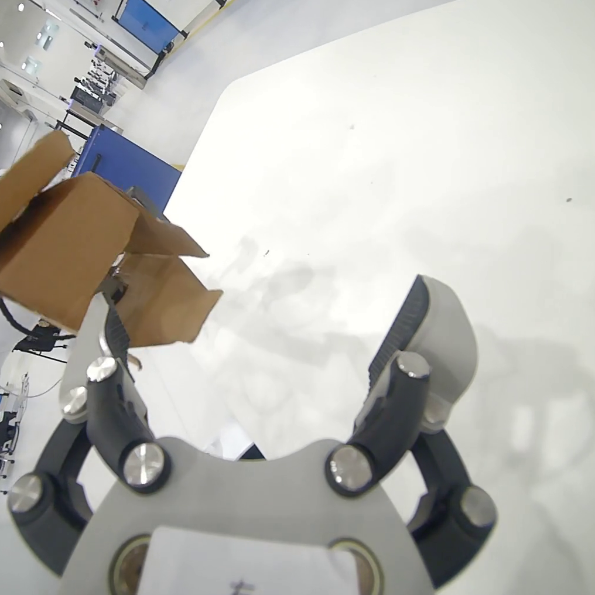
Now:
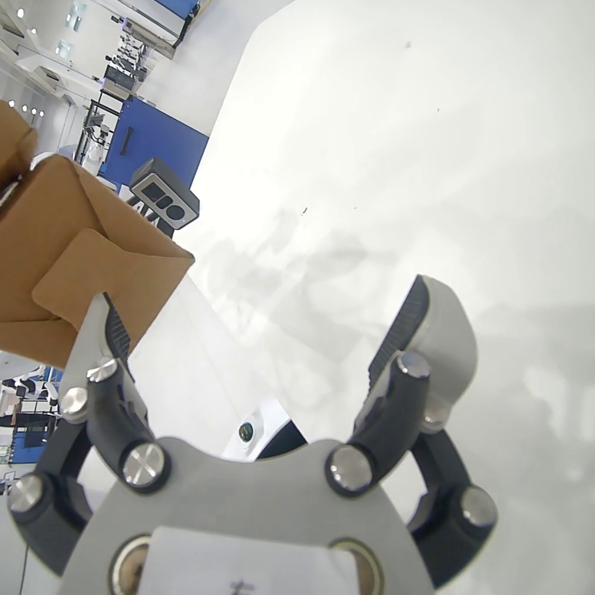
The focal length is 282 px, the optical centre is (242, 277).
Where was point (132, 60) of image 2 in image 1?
[102, 84]
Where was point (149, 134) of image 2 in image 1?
[117, 159]
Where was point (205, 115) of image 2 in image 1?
[173, 147]
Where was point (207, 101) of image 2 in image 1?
[175, 132]
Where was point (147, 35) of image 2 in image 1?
[120, 64]
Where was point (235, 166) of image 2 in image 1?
[206, 200]
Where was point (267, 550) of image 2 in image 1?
on the gripper
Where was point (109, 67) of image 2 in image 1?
[77, 88]
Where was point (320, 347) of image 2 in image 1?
[282, 363]
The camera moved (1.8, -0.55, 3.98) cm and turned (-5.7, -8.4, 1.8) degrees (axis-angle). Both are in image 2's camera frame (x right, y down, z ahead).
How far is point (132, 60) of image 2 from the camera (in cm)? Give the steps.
Same point in image 1: (102, 84)
Lens distortion: too large to triangulate
Depth by eye ≈ 493.4 cm
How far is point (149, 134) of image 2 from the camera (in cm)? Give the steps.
Same point in image 1: (117, 159)
Lens distortion: small
With the camera's turn undone = (117, 159) rotated by (5.7, 8.4, -1.8) degrees = (155, 135)
Disparity in x = 155 - 149 = 6 px, too small to triangulate
Depth by eye ≈ 138.9 cm
